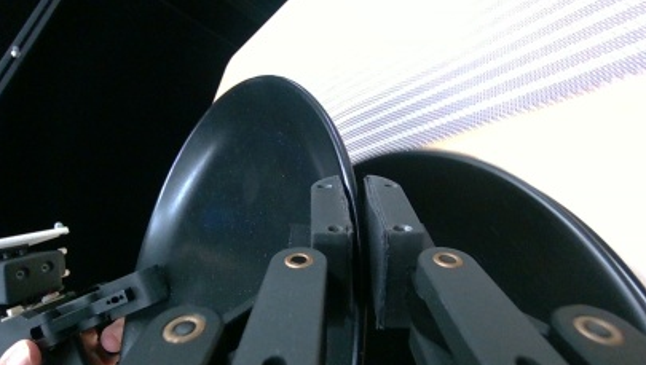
The spot at pixel 37,75 has a depth from the camera of 99.0 cm.
Looking through the camera, the spot at pixel 359,125 is about 27.2 cm away.
The camera depth at the spot at pixel 348,56 is 32.7 cm.
Relative to the camera, the spot at pixel 232,118 sits at a depth of 21.4 cm.
The range from the camera to the spot at pixel 469,32 is 21.6 cm.
